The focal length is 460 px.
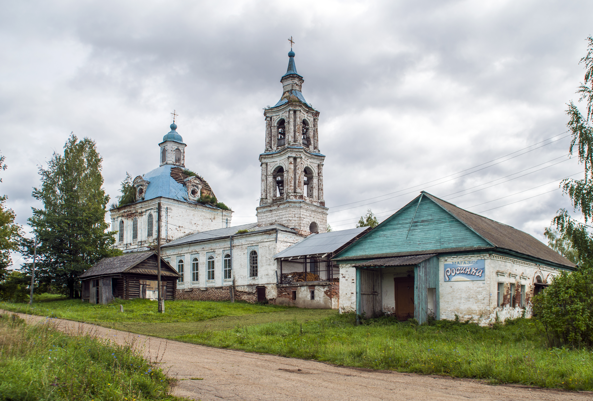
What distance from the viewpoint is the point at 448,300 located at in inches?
685

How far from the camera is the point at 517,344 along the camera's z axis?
11977mm

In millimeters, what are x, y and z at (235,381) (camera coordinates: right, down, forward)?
(-1137, 3388, 8547)

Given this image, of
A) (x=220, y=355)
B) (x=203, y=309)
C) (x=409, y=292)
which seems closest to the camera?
(x=220, y=355)

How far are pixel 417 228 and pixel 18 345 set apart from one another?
15391mm

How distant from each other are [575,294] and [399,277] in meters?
8.57

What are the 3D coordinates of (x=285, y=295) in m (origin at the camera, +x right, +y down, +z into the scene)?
(-0.74, 6.43, 30.97)

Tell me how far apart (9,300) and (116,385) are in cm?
2990

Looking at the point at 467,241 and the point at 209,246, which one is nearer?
the point at 467,241

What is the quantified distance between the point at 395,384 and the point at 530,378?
2.54 m

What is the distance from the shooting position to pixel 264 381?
8602 mm

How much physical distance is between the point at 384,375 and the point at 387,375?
65 millimetres

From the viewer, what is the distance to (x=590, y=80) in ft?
63.1

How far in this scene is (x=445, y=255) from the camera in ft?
58.6

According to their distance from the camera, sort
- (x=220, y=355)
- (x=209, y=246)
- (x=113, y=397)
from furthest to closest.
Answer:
1. (x=209, y=246)
2. (x=220, y=355)
3. (x=113, y=397)

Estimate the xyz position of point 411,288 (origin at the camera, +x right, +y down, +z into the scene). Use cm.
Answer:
(495, 380, 1959)

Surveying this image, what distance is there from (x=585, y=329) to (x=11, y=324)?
1388 cm

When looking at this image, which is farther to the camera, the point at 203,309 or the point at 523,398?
the point at 203,309

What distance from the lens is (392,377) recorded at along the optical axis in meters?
9.27

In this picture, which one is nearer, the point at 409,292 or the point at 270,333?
the point at 270,333

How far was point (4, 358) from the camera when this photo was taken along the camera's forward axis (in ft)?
23.2

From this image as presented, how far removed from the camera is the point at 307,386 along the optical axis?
26.9ft

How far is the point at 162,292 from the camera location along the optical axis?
103 ft
